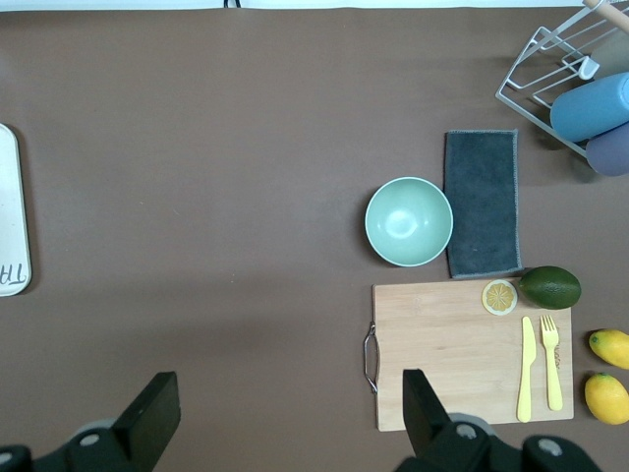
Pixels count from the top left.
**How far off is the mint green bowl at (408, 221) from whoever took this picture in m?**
0.607

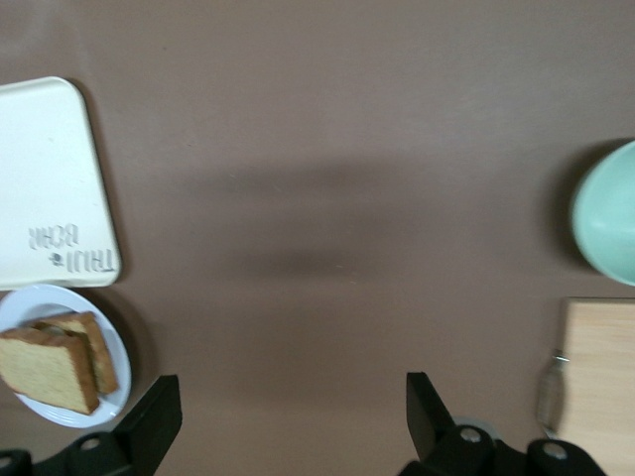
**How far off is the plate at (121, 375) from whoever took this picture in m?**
0.507

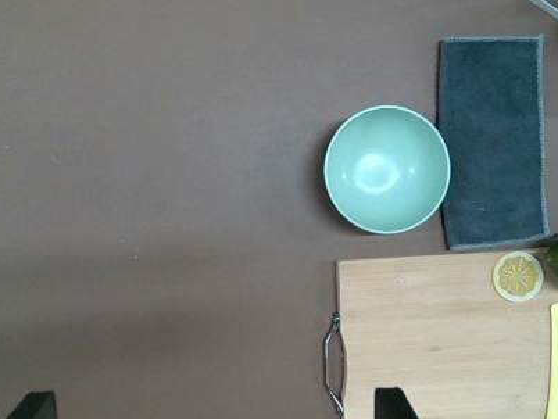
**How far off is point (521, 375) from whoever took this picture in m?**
0.629

